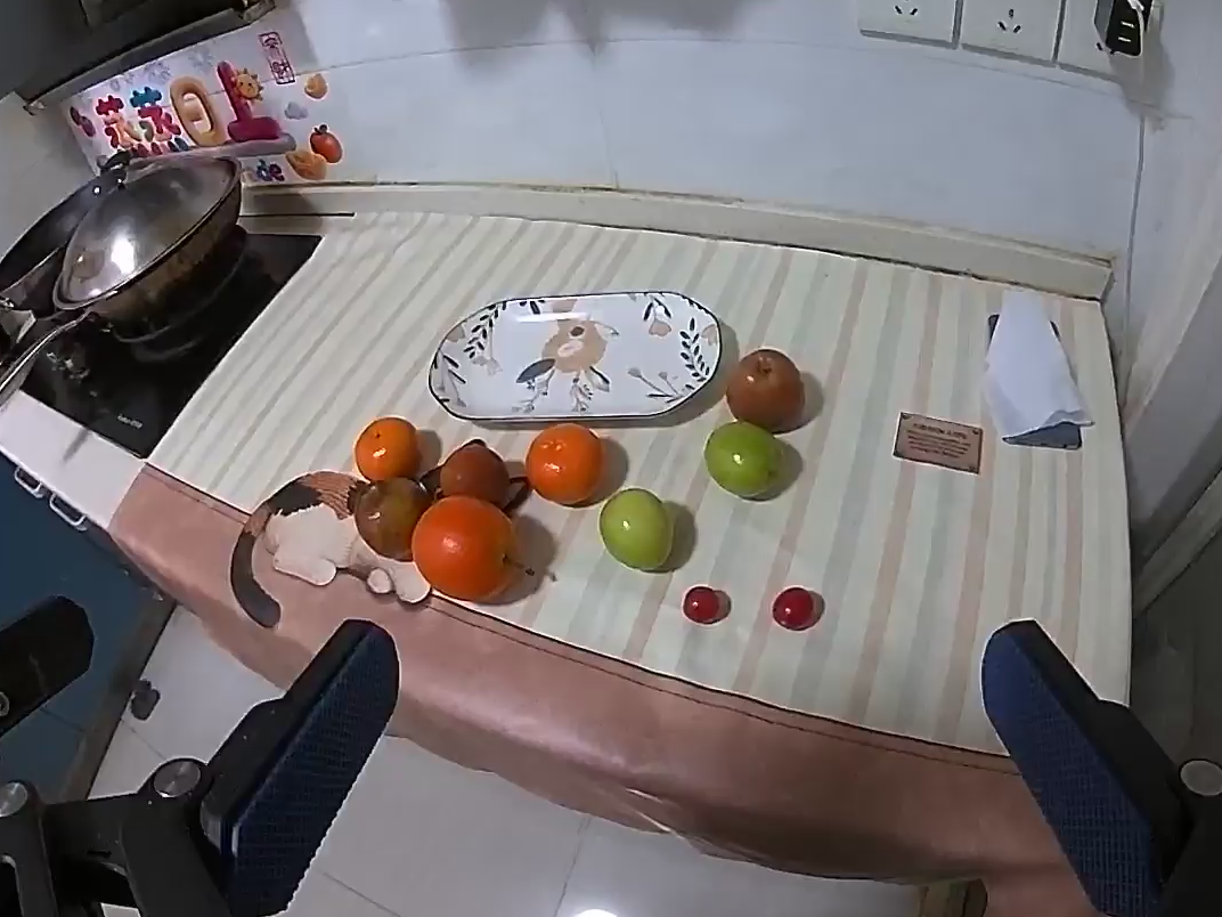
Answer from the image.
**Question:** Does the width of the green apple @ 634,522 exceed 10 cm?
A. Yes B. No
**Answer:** B

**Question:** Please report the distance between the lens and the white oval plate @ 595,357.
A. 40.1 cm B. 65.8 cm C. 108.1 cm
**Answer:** B

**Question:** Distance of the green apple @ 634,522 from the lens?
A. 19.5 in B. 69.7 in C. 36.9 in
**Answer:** A

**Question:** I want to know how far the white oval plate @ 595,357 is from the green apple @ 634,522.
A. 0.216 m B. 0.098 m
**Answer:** A

